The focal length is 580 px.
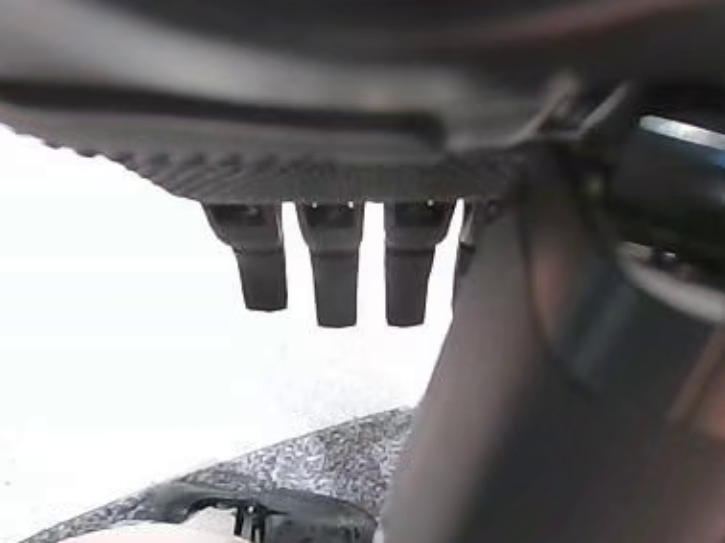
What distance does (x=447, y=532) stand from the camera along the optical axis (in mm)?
59

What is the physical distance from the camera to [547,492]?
2.07 inches

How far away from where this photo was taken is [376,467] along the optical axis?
0.493 metres

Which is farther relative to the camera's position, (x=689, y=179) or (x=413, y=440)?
(x=413, y=440)

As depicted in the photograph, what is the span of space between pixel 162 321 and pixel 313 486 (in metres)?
0.202

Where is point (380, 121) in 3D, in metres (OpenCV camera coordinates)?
(0.002, -0.014, 0.057)

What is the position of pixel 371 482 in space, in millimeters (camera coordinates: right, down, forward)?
(8, 186, 487)

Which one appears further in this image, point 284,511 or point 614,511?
point 284,511

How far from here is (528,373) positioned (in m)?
0.051

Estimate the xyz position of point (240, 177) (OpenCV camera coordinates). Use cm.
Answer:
(-1.5, -1.1, 7.4)

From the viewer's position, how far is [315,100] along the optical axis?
0.181 feet

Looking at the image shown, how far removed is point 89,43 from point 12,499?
1.723 ft

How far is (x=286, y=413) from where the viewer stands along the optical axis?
509 millimetres

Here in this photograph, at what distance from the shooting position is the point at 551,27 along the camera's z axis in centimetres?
5.1

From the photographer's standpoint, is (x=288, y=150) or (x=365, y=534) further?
(x=365, y=534)

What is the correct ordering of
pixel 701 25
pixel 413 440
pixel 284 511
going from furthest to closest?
pixel 284 511, pixel 413 440, pixel 701 25

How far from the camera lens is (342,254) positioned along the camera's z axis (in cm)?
16.3

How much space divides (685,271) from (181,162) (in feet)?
0.178

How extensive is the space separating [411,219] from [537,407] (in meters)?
0.093

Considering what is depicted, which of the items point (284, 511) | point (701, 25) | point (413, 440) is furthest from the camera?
point (284, 511)

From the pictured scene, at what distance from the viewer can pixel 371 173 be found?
2.70 inches

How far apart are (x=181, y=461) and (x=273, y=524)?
0.106 metres
